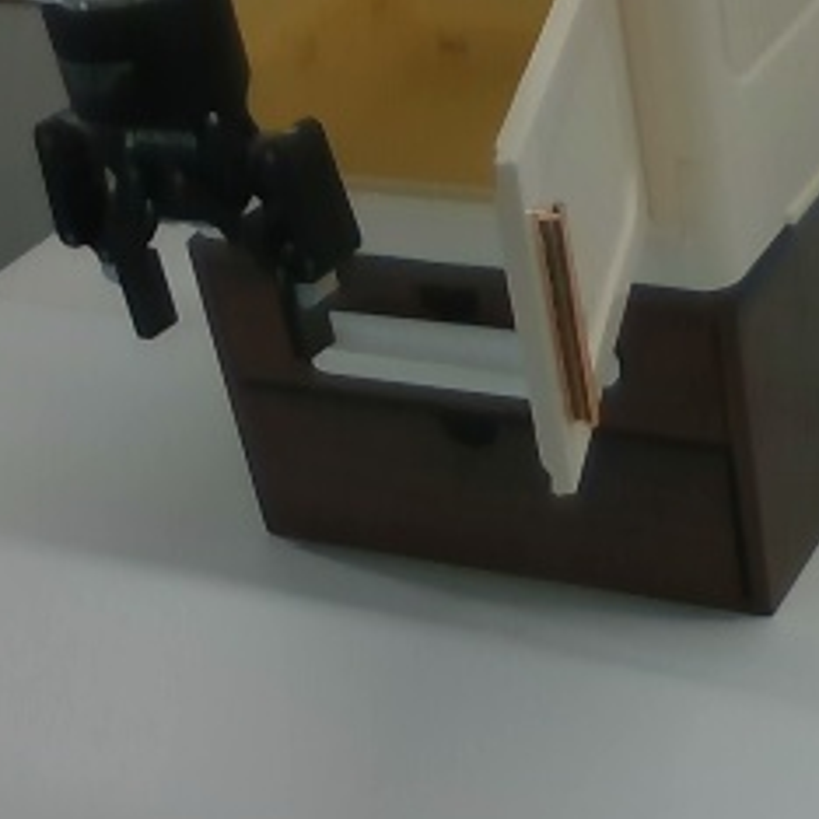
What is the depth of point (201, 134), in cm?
87.1
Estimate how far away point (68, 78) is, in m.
0.86
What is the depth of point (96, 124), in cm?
86.0
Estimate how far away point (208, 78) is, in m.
0.86
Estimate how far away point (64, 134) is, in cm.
91.7
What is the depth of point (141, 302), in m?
0.95
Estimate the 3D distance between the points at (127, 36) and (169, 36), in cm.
1.6
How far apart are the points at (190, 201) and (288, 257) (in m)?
0.05
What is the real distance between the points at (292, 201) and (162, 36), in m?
0.08
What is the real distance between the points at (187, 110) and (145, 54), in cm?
2.8
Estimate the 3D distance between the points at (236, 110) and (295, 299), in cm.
8.3
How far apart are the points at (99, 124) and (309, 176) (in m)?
0.09
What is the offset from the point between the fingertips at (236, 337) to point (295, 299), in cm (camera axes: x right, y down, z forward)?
3.3, -1.3, -4.4
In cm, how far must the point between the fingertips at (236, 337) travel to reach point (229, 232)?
7.1
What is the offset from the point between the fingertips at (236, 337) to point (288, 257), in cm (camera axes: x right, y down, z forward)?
3.3, -2.9, -5.8
